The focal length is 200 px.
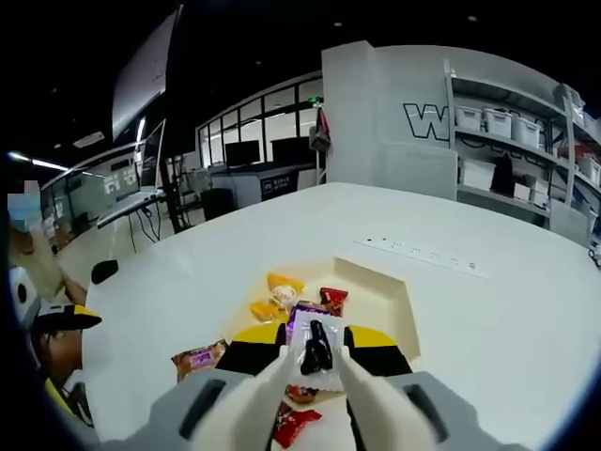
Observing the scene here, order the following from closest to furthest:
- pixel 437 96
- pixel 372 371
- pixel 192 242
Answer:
pixel 372 371, pixel 192 242, pixel 437 96

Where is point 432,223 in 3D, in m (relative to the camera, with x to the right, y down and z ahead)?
(0.352, -0.038, 0.504)

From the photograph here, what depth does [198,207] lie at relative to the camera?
150.45 inches

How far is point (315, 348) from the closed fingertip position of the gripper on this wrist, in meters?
0.051

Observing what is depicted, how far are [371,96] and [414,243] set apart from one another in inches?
96.70

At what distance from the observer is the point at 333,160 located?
8.301ft

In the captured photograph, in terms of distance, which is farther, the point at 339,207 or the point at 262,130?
the point at 262,130

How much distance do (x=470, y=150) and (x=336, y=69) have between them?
2021 millimetres

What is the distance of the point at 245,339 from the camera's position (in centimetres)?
7.9

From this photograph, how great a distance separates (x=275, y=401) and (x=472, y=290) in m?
0.330

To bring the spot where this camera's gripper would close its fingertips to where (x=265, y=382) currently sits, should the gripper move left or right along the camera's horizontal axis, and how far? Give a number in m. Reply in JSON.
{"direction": "left", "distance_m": 0.028}

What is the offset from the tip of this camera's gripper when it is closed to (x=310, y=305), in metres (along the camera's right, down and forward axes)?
(-0.013, 0.021, 0.081)

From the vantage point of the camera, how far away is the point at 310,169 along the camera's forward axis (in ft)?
8.361

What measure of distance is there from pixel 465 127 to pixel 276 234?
1986 millimetres

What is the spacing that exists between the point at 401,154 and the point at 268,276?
1.025m

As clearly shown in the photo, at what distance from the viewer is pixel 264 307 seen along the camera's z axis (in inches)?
8.49

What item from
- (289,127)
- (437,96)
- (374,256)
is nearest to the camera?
(374,256)

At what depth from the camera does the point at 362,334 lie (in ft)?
0.304

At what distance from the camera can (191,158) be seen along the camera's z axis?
4420mm

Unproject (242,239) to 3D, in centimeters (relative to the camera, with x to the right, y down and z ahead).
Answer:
(-16.7, 0.7, 45.8)

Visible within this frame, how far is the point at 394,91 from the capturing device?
1.851m

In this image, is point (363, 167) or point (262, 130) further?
point (262, 130)

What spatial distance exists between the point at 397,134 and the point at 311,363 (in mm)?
2616

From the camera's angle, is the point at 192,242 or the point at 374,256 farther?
the point at 192,242

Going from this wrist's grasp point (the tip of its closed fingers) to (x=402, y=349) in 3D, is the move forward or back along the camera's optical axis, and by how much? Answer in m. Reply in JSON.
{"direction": "forward", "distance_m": 0.038}

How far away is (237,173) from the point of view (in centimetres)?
219.8

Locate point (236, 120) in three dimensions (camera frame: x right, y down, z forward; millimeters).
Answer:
(-1918, -2912, 4122)
